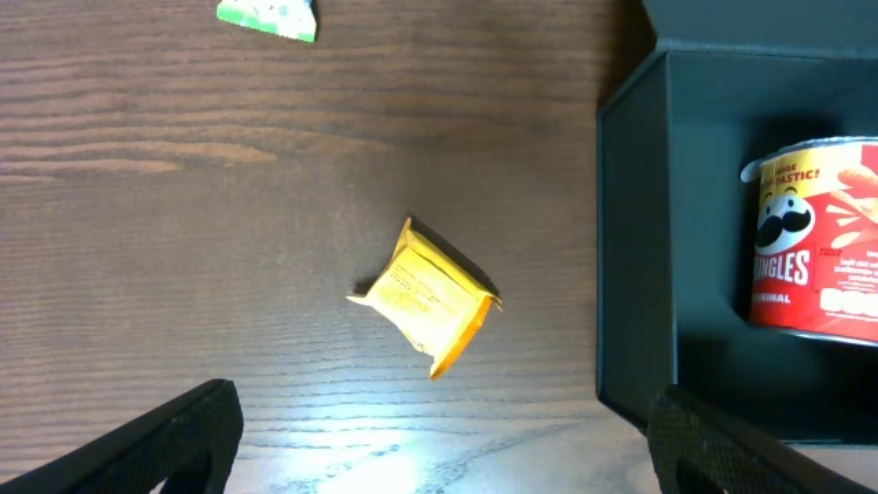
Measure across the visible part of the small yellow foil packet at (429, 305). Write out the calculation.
Physical size ≈ 6.1 cm
Opposite edges: (387, 268), (469, 341)
Apparent size = √((469 - 387)² + (341 - 268)²) = 110 px
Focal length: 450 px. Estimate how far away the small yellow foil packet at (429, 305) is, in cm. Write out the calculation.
Depth = focal length · physical size / apparent size = 450 · 6.1 / 110 = 25.0 cm
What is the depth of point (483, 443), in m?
0.268
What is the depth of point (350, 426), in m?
0.267
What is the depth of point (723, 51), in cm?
20.8
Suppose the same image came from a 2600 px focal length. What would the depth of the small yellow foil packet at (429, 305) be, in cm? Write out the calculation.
Depth = focal length · physical size / apparent size = 2600 · 6.1 / 110 = 144.2 cm
